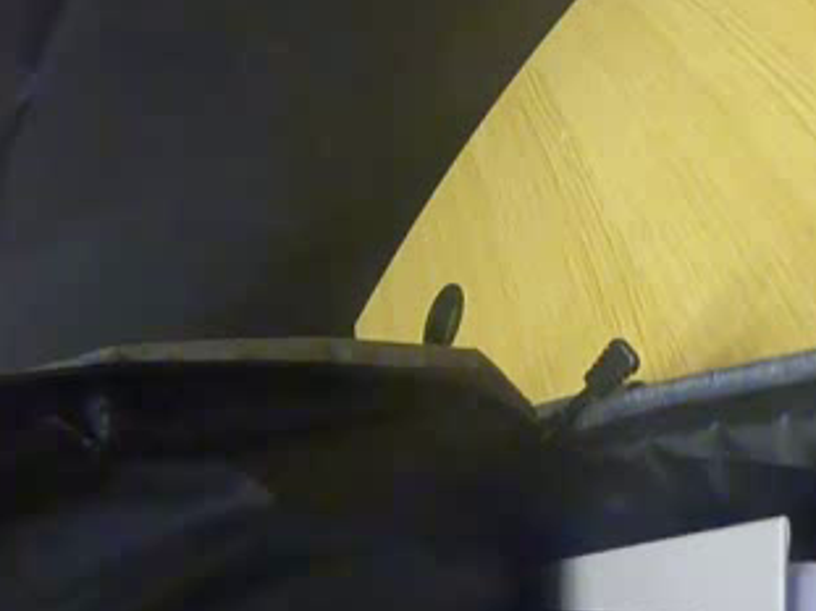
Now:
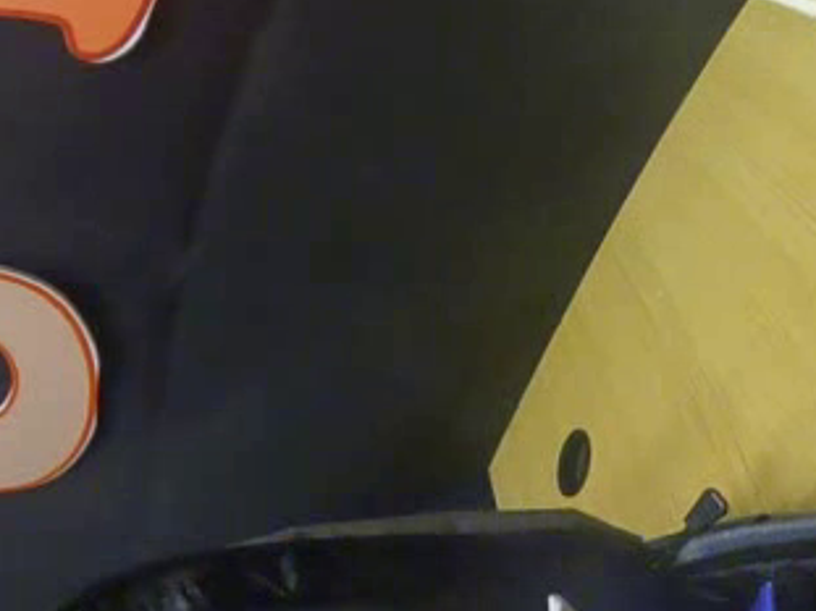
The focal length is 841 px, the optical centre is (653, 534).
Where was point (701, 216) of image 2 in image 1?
[624, 55]
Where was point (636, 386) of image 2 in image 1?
[523, 237]
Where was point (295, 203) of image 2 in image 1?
[163, 17]
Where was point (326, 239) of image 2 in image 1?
[192, 60]
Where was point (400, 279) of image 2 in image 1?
[268, 108]
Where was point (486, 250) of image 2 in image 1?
[371, 82]
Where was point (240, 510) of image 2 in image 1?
[72, 369]
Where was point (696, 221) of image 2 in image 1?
[617, 61]
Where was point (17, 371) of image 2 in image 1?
out of view
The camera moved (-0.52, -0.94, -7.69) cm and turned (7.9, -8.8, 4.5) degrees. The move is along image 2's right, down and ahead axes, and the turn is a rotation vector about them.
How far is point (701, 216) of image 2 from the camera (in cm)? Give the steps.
Match in image 1: (624, 55)
Lens distortion: too large to triangulate
Estimated depth ≈ 51.0 cm
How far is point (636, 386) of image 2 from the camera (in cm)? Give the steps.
Match in image 1: (523, 237)
Lens distortion: too large to triangulate
Estimated depth ≈ 56.3 cm
